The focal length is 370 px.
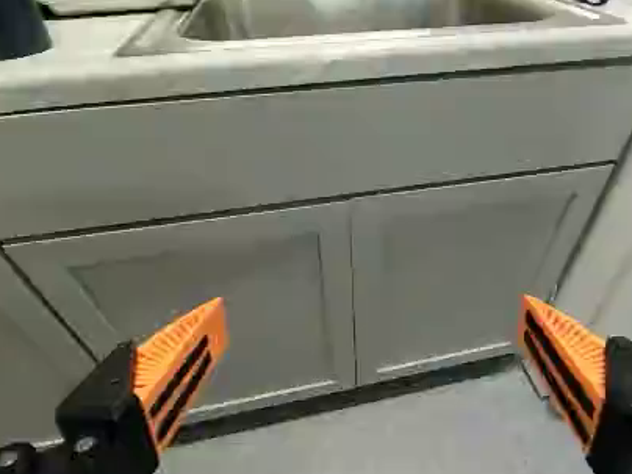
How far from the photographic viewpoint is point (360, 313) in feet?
2.12

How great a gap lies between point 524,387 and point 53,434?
0.98 metres

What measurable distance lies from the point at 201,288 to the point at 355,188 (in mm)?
273

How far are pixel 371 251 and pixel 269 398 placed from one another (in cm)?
42.9

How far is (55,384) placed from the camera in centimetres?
65.6

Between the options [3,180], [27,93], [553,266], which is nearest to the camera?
[27,93]

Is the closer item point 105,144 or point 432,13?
point 105,144

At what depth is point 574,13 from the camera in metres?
0.47

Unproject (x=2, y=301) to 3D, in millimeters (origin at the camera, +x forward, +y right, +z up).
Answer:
(558, -414, -85)

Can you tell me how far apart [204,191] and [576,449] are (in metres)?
0.93

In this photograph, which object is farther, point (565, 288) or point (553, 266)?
point (565, 288)

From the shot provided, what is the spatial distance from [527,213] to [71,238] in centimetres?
64.0

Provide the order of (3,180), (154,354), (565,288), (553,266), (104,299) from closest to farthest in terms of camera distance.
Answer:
(154,354) < (3,180) < (104,299) < (553,266) < (565,288)

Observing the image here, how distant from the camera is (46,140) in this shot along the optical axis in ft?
1.45

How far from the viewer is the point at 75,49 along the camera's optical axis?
46.3 cm

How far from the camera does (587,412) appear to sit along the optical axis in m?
0.11

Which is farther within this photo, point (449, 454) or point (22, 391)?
point (449, 454)

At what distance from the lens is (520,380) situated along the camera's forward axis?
0.88 meters

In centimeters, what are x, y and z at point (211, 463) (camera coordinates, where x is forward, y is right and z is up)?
(84.2, -21.6, -48.2)

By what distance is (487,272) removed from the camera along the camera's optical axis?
624 millimetres

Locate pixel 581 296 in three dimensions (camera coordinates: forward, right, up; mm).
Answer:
(700, 544, -125)

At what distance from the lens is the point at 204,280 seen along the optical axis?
0.57m

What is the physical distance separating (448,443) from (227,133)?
0.78 m
